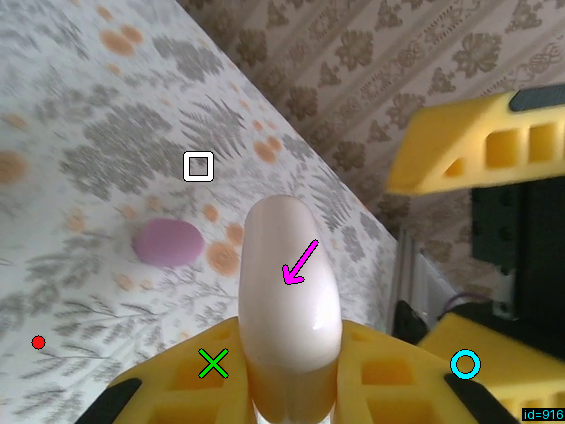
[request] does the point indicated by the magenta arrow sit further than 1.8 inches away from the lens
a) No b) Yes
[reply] b
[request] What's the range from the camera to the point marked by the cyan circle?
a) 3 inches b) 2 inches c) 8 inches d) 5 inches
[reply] d
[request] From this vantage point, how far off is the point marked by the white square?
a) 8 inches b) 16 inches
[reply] b
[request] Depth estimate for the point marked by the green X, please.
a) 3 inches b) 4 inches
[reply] a
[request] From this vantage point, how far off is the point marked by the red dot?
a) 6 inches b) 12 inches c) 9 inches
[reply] c
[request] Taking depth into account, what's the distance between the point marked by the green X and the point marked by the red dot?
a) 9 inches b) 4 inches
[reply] a
